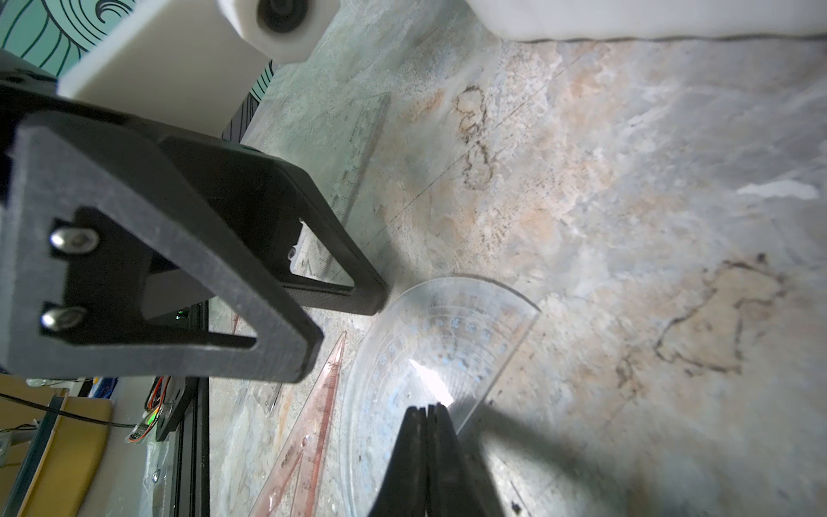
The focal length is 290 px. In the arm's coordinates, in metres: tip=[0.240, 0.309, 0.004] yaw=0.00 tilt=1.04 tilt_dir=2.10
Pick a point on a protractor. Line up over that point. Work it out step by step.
Protractor: at (425, 341)
Spot straight below the gripper: (435, 418)
Offset right in the picture ≈ -0.004 m
Offset up in the picture ≈ 0.024 m
Picture right, in the arm's axes = (cos(yaw), sin(yaw)) = (cos(0.00), sin(0.00)) = (1.000, 0.000)
Picture up, in the arm's axes = (-sin(yaw), cos(yaw)) = (0.000, 1.000)
Move = offset right · picture right + offset up · picture up = -0.004 · (1.000, 0.000) + 0.024 · (0.000, 1.000) = (-0.004, 0.024) m
Goal = tip + move = (0.240, 0.309) + (-0.004, 0.024) = (0.236, 0.333) m
Length of the move = √((-0.004)² + 0.024²) = 0.024 m
Already lined up (within 0.02 m)? 0.024 ≥ 0.02, so no
